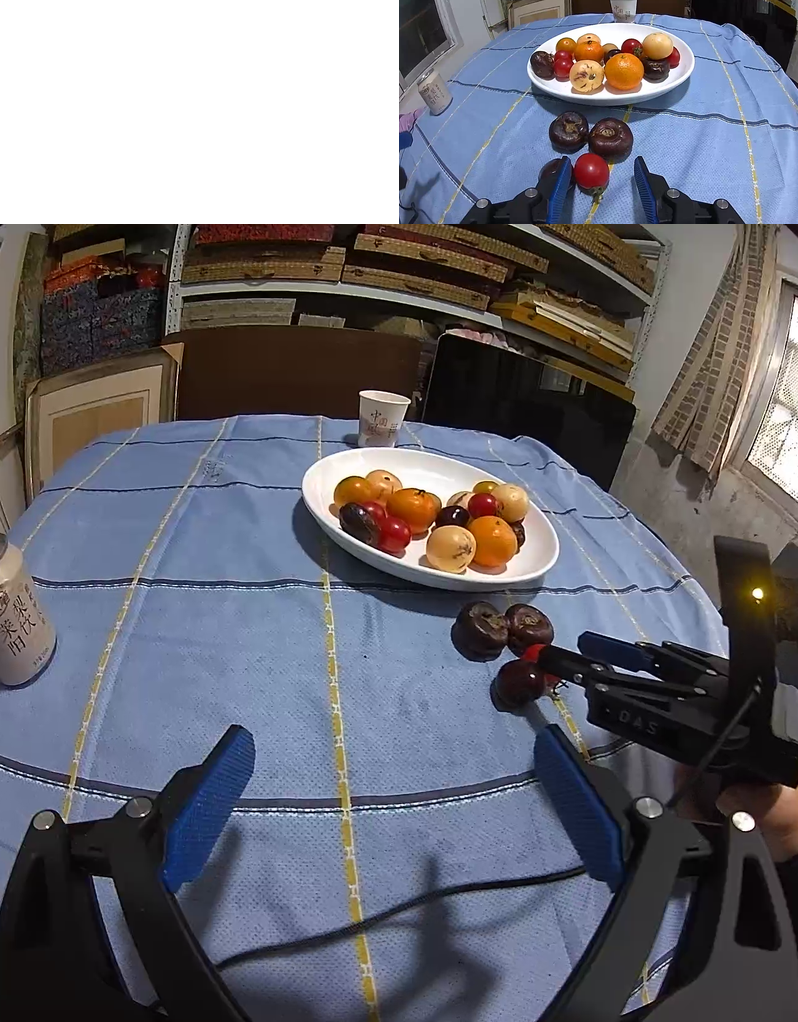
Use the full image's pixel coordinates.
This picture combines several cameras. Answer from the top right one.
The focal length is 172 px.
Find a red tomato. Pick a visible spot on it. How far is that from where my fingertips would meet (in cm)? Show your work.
Where the fingertips would meet: pixel (604, 164), depth ≈ 12.9 cm
Red tomato: pixel (591, 172), depth ≈ 12.3 cm
Forward = object depth − fingertip depth = 12.3 − 12.9 = -0.6 cm
Right of the fingertips ≈ -0.9 cm
Down from the fingertips ≈ 0.4 cm
Total distance = √(forward² + right² + down²) = √((-0.6)² + (-0.9)² + 0.4²) = 1.2 cm
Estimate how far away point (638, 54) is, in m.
0.20
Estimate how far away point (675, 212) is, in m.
0.06
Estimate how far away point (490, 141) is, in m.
0.18
